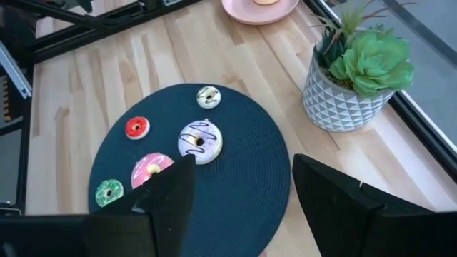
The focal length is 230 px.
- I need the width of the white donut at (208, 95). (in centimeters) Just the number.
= 4.9
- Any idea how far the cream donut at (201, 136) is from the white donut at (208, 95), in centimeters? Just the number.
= 9.4
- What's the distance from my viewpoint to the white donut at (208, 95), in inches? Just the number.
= 18.8
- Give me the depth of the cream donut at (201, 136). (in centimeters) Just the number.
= 43.5
